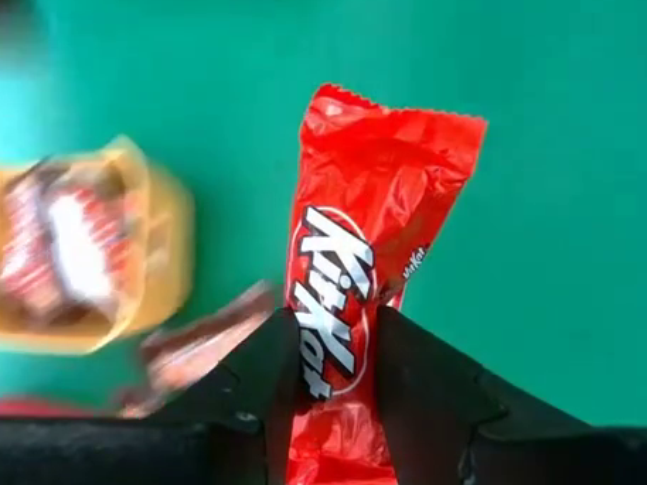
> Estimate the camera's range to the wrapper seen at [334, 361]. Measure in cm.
9.3cm.
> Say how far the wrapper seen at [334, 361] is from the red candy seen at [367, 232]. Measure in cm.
2.7cm.
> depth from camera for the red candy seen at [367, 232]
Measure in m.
0.092m.
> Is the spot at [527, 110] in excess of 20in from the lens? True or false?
False.
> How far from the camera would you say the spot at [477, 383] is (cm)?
6.9cm.
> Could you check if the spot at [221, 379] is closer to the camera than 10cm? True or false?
True.
